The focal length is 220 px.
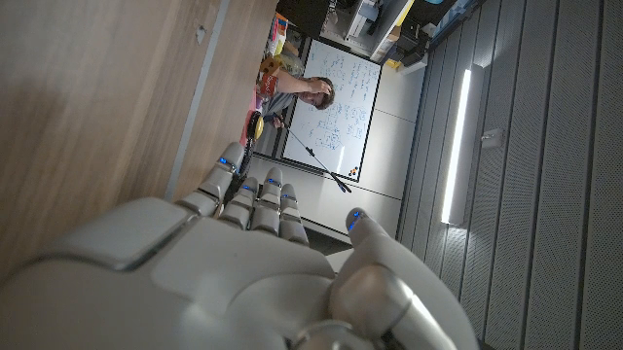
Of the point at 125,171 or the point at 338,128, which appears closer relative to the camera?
the point at 125,171

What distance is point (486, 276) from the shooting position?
1412 mm

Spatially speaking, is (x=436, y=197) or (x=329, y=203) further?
(x=329, y=203)

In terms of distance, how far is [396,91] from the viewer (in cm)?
249.0

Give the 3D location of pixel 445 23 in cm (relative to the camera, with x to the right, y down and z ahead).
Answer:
(147.0, -154.2, 229.8)

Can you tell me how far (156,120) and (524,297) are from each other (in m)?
1.794

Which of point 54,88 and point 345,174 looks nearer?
point 54,88

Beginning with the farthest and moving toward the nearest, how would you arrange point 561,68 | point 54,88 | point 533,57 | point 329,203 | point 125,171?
point 329,203, point 533,57, point 561,68, point 125,171, point 54,88

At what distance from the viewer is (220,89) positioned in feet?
1.004

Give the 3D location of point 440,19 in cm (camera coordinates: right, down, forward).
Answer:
(132.9, -148.0, 215.2)

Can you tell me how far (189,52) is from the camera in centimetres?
20.4

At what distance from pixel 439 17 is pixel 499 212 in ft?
5.864

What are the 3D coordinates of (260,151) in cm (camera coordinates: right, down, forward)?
(-43.0, -24.7, 197.5)

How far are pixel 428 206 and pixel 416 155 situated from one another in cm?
61.4

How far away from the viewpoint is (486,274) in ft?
4.643

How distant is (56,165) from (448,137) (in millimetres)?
2419

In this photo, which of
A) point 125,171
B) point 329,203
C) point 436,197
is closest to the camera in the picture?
point 125,171

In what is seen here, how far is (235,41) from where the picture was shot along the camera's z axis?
1.038 ft

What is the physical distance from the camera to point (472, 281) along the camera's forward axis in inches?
58.48

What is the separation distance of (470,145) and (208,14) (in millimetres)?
2073

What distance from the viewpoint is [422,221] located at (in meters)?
2.091

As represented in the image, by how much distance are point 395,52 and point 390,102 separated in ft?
1.519

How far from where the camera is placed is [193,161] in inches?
10.76
